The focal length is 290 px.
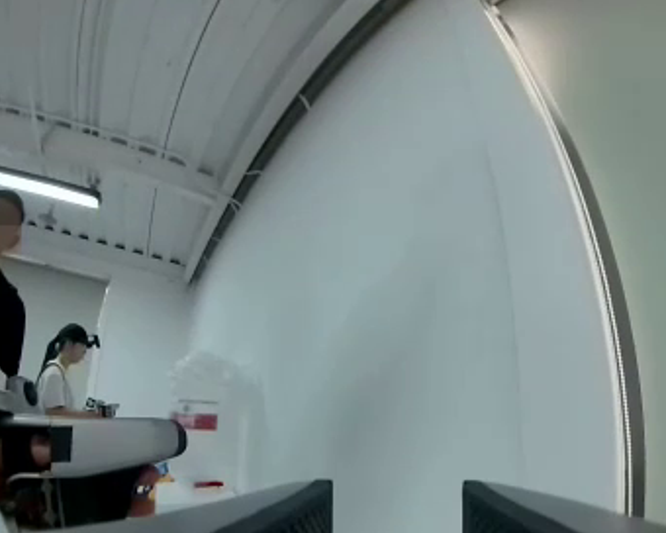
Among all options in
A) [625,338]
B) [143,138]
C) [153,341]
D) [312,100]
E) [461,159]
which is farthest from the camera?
[153,341]

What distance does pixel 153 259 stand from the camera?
3868 millimetres

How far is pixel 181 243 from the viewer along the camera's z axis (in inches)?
139.71

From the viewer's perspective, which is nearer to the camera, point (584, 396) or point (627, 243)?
point (584, 396)

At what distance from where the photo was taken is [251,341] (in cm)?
117.9

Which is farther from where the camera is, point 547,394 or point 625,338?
point 625,338

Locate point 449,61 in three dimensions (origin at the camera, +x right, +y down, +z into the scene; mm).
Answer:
(267, -534, 669)

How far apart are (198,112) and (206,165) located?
1.662ft

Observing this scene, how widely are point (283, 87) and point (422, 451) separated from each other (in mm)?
1799

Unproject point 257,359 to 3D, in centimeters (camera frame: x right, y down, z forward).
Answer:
(-28.6, 33.4, 106.4)

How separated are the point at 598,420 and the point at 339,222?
73.5 cm

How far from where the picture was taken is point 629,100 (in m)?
0.408

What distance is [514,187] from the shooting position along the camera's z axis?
38.8cm

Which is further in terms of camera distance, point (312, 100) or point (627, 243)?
point (312, 100)

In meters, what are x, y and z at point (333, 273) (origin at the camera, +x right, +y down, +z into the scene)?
(0.002, 0.017, 0.761)

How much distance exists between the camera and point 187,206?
9.554ft

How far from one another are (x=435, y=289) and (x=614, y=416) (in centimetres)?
30.8

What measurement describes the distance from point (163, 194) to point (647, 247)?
129.70 inches

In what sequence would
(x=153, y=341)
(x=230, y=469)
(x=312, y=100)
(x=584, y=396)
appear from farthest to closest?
(x=153, y=341), (x=312, y=100), (x=230, y=469), (x=584, y=396)

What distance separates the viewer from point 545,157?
0.358 m

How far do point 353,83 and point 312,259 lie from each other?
0.841m

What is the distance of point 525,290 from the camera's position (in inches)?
12.56

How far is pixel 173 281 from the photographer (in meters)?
3.967
